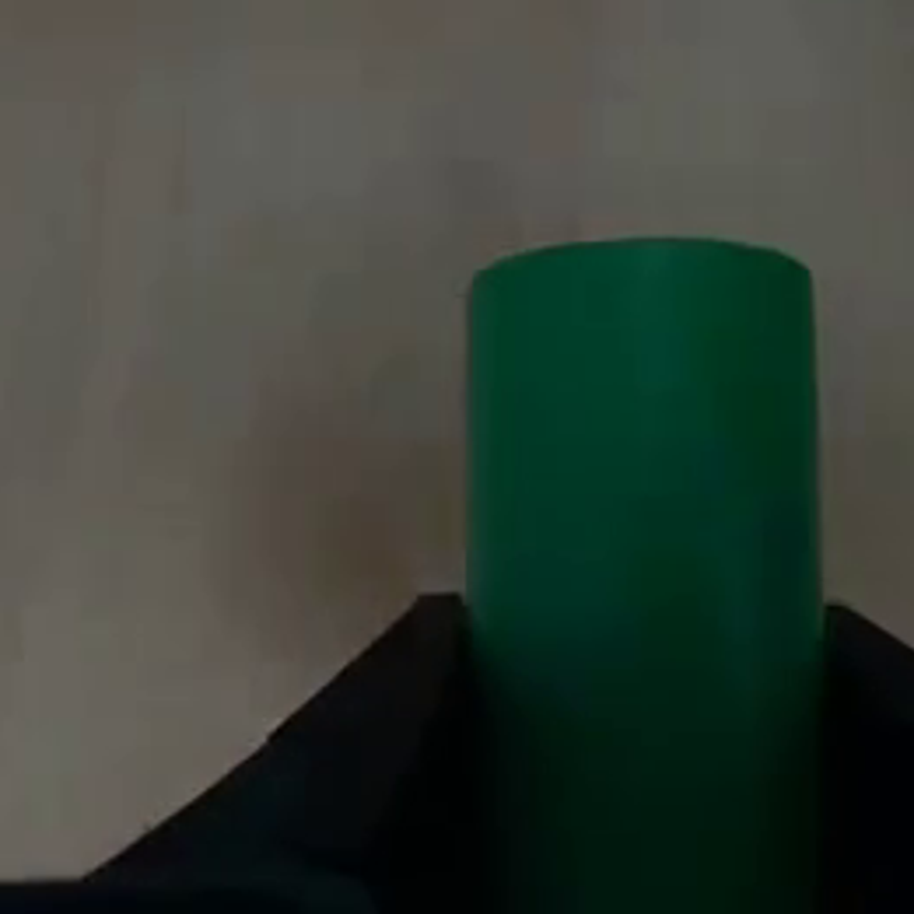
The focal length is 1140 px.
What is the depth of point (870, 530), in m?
0.135
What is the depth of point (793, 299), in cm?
9.3
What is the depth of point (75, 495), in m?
0.142
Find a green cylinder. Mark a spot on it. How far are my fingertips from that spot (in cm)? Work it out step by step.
Where the fingertips would meet: at (646, 651), depth ≈ 10.9 cm
Green cylinder: at (642, 341), depth ≈ 8.8 cm
Ahead = object depth − fingertip depth = 8.8 − 10.9 = -2.1 cm
Right of the fingertips ≈ -0.2 cm
Down from the fingertips ≈ -2.7 cm
Total distance = √(ahead² + right² + down²) = √((-2.1)² + (-0.2)² + (-2.7)²) = 3.4 cm
